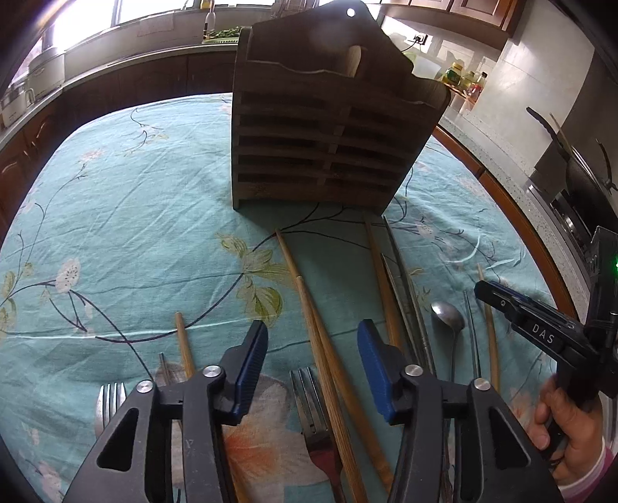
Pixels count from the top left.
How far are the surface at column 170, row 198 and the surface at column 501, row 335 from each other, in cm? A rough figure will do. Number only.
37
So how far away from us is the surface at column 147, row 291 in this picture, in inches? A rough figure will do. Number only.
6
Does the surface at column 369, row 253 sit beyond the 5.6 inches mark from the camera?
yes
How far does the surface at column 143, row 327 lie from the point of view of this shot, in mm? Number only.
128
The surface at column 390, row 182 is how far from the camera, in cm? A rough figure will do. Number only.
20
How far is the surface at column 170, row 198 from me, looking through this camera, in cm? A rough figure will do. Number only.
19
